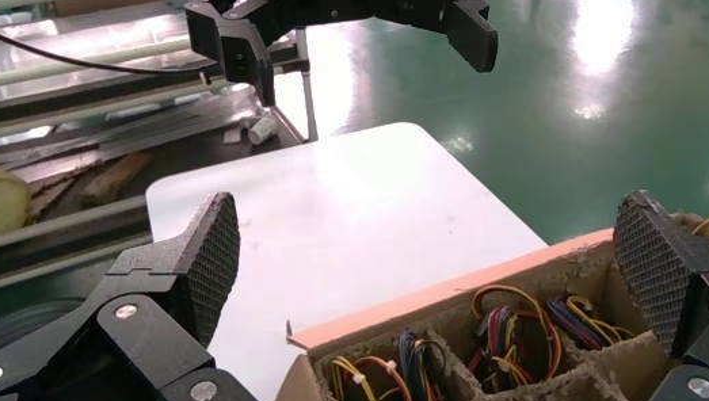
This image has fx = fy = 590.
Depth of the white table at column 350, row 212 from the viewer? It's about 1099 mm away.
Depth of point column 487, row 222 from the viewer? It's about 1044 mm away.
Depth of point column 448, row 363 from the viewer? It's about 451 mm away.
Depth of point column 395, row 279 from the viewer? It's about 938 mm away.
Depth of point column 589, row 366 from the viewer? It's about 435 mm away.
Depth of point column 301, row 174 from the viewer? It's about 1218 mm away.
